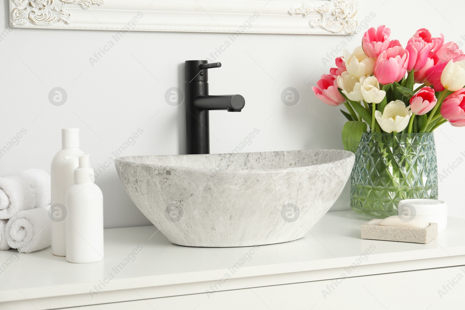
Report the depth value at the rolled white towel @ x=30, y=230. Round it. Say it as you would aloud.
One hundred three centimetres.
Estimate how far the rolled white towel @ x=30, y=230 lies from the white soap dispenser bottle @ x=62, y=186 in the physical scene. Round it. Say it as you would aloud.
Nine centimetres.
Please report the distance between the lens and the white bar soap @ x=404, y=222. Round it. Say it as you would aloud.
One hundred eight centimetres.
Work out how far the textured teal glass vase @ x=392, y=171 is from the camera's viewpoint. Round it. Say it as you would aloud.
One hundred twenty-two centimetres.
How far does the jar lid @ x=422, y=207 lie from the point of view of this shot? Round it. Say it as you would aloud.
One hundred eleven centimetres.
